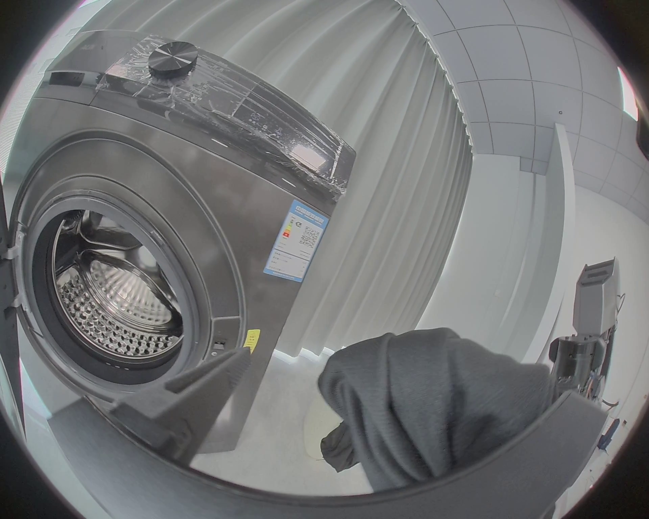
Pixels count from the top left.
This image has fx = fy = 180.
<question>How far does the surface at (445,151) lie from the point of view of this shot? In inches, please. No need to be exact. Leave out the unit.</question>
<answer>49</answer>
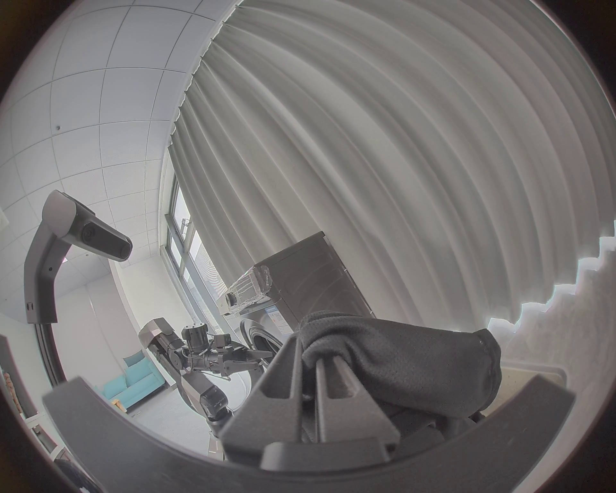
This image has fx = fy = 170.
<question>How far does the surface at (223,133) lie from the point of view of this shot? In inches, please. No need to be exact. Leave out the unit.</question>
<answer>40</answer>
